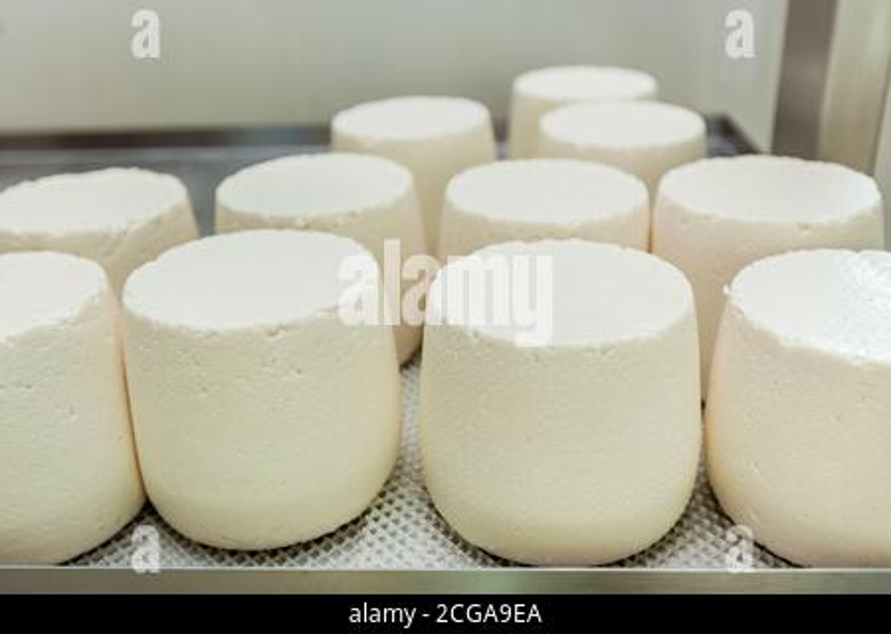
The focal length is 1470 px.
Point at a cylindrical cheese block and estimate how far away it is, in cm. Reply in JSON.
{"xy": [559, 399], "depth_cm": 66.8}
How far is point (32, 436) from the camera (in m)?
0.687
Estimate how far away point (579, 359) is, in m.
0.662
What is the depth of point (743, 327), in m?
0.695
